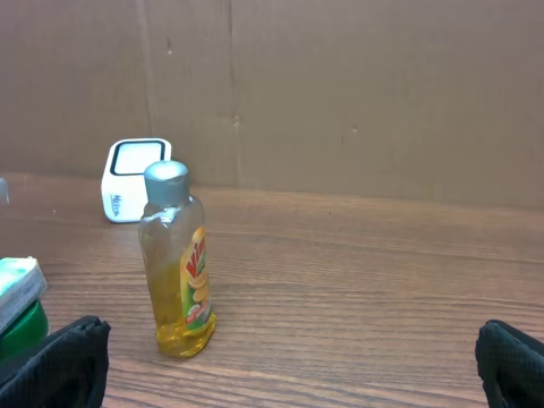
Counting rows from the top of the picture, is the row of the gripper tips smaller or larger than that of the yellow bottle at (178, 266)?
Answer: The row number is larger for the gripper tips.
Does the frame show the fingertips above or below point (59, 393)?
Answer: In the frame, the fingertips are above point (59, 393).
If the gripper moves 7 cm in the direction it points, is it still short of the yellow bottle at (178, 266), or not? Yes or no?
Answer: Yes.
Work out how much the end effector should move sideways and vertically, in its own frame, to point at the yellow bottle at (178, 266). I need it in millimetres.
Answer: Go 96 mm left and 92 mm down.
